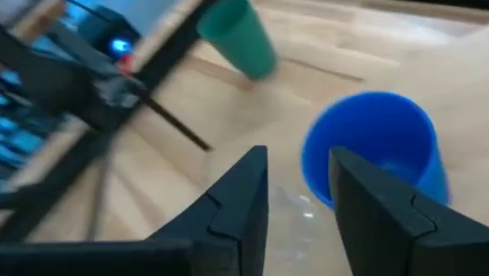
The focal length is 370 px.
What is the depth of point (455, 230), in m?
0.062
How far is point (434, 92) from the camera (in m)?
0.338
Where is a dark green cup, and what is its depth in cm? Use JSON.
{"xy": [241, 35], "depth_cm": 46.6}
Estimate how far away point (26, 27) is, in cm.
139.0
